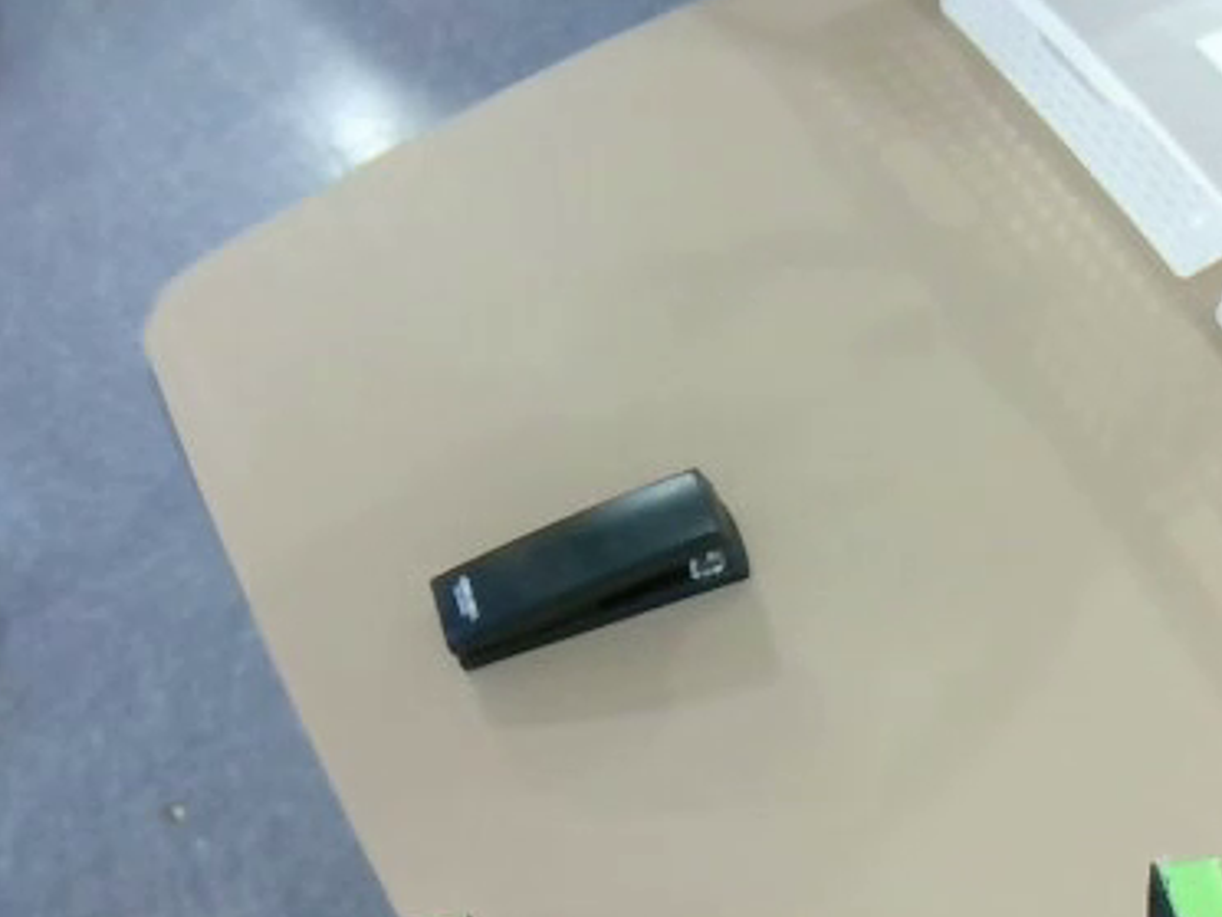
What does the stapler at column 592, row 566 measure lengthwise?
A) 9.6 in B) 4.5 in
B)
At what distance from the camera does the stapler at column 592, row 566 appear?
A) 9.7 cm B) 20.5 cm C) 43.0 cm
C)
